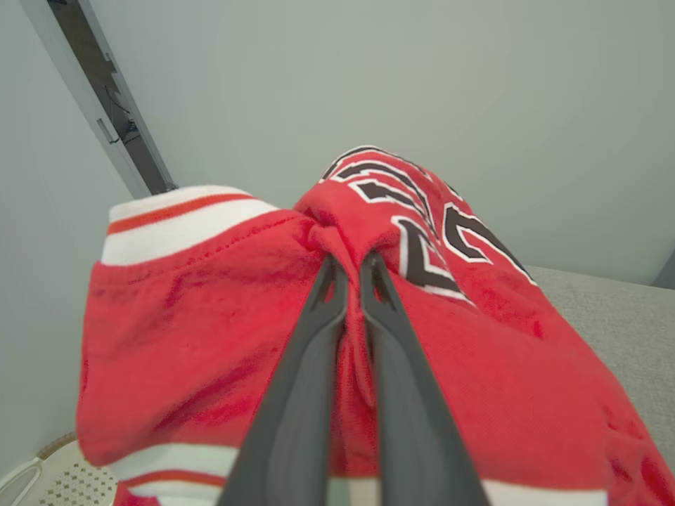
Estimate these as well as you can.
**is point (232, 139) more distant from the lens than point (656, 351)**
Yes.

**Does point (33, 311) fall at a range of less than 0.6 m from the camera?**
Yes.

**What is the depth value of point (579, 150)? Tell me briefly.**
Approximately 0.460 m.

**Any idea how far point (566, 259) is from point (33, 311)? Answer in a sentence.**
It's about 0.786 m.

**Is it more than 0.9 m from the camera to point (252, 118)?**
No.

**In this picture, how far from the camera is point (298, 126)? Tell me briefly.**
Looks like 0.595 m.

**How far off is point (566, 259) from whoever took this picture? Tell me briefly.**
Approximately 0.576 m.

